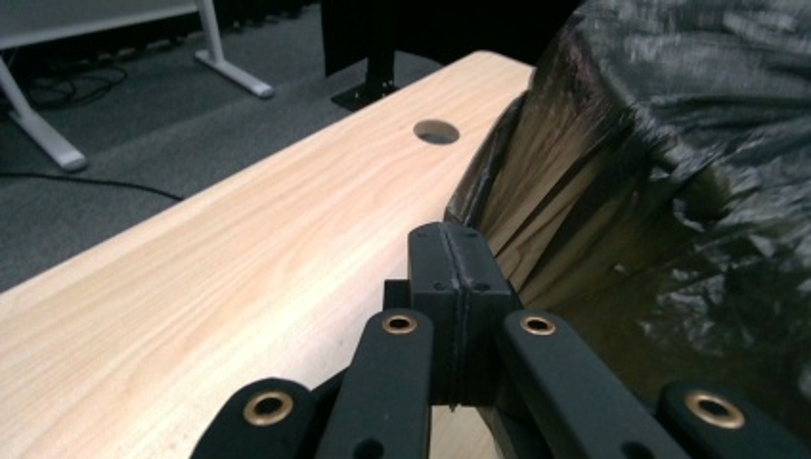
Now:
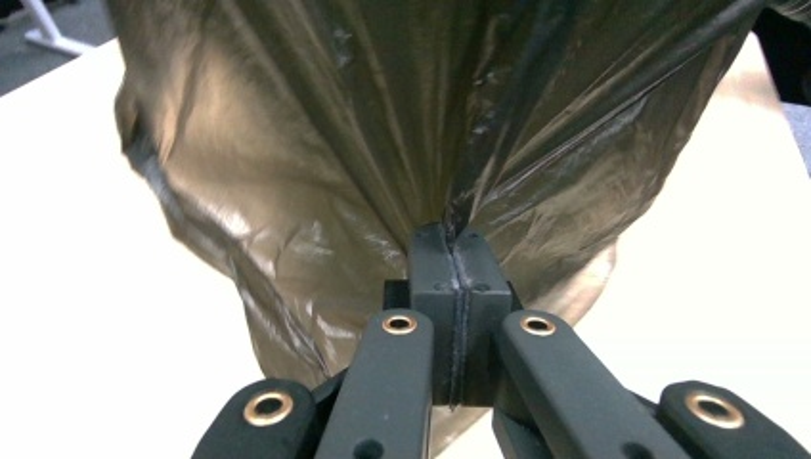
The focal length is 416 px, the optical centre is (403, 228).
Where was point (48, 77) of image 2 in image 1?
[265, 161]
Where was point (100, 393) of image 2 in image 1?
out of view
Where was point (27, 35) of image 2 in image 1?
[197, 54]
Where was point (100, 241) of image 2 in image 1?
[309, 374]
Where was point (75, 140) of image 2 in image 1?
[287, 240]
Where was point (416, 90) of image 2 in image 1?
out of view
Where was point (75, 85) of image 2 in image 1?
[287, 174]
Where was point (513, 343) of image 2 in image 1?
on the gripper
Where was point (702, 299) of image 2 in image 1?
out of view
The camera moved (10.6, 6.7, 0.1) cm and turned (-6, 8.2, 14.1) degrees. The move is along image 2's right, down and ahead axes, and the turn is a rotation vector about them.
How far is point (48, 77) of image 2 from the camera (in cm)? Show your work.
Same point in image 1: (265, 161)
Lens distortion: small
Without the rotation = (265, 161) rotated by (6, -8.2, -14.1) degrees = (173, 157)
Parallax in x = 173 - 48 = 125 px
Pixels from centre = 173 - 403 = -230 px
Depth = (focal length * move right - pixels from centre * move ahead) / parallax = (416 * 10.6 - (-230) * 0.1) / 125 = (4409.6 - (-23)) / 125 = 4432.6 / 125 = 35.5 cm
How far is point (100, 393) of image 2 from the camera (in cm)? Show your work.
Same point in image 1: out of view, so can't triangulate
Depth ~ 18.5 cm
